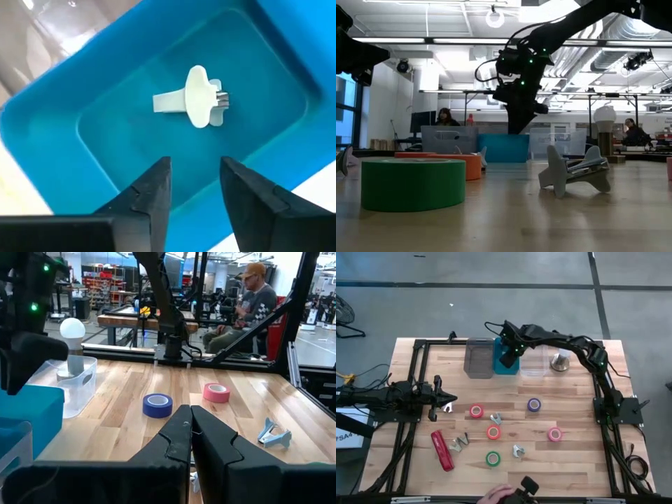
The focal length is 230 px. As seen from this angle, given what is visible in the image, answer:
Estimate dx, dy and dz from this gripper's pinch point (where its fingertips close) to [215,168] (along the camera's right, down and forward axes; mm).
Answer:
(24, 16, 72)

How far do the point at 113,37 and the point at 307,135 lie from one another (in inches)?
5.41

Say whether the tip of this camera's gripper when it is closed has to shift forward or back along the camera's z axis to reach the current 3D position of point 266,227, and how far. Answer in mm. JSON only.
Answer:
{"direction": "back", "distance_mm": 48}

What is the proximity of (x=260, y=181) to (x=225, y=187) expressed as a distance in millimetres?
21

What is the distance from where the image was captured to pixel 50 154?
0.14 metres

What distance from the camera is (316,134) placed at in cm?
13.9

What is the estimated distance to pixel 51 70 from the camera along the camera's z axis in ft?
0.40

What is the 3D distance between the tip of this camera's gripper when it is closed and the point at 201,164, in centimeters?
7.5

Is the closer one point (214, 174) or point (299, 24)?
point (299, 24)

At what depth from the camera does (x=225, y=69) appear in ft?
0.59

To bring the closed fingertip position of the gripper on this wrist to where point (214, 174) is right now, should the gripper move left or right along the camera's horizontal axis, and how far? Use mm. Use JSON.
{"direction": "right", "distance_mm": 22}

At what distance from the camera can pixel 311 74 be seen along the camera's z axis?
0.16 metres

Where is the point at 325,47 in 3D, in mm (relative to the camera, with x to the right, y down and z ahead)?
(99, -49, 135)

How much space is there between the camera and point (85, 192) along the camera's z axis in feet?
0.49

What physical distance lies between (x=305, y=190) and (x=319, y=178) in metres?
0.01

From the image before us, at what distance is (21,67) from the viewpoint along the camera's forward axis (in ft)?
0.63

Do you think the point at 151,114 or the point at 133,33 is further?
the point at 151,114

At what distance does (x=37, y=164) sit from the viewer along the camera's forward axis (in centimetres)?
13.1

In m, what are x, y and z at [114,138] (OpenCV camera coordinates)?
(-0.044, 0.011, 0.186)

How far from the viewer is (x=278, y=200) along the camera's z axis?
62 mm

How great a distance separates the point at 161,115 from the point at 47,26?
0.400 ft

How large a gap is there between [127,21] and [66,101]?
0.233 ft

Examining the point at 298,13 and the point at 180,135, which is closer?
the point at 298,13

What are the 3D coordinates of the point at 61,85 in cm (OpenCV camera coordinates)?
(-6.4, -2.4, 13.8)

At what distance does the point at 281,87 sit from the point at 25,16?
0.22 m
